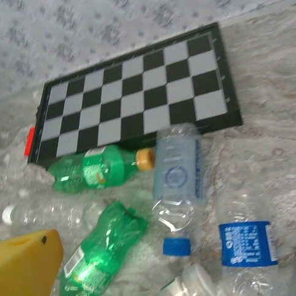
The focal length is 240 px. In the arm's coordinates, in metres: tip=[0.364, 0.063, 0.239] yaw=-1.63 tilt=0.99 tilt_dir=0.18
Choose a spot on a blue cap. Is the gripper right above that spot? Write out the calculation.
Blue cap: at (176, 247)
Where the gripper would land: (237, 262)
Offset right in the picture ≈ -0.068 m
Offset up in the picture ≈ 0.019 m
Picture right, in the arm's axes = (cos(yaw), sin(yaw)) = (cos(-1.63), sin(-1.63)) = (-0.059, -0.998)
Picture up, in the arm's axes = (-sin(yaw), cos(yaw)) = (0.998, -0.059)
Move = offset right × picture right + offset up × picture up = -0.068 × (-0.059, -0.998) + 0.019 × (0.998, -0.059) = (0.023, 0.067) m
Goal = tip + move = (0.364, 0.063) + (0.023, 0.067) = (0.387, 0.130) m
Length of the move = √(0.023² + 0.067²) = 0.071 m
Lined up (within 0.02 m)? 0.071 ≥ 0.02, so no
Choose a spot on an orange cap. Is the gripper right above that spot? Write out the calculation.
Orange cap: at (145, 159)
Where the gripper would land: (237, 262)
Offset right in the picture ≈ -0.107 m
Offset up in the picture ≈ 0.131 m
Picture right, in the arm's axes = (cos(yaw), sin(yaw)) = (cos(-1.63), sin(-1.63)) = (-0.059, -0.998)
Picture up, in the arm's axes = (-sin(yaw), cos(yaw)) = (0.998, -0.059)
Move = offset right × picture right + offset up × picture up = -0.107 × (-0.059, -0.998) + 0.131 × (0.998, -0.059) = (0.137, 0.099) m
Goal = tip + move = (0.364, 0.063) + (0.137, 0.099) = (0.501, 0.162) m
Length of the move = √(0.137² + 0.099²) = 0.169 m
Lined up (within 0.02 m)? 0.169 ≥ 0.02, so no
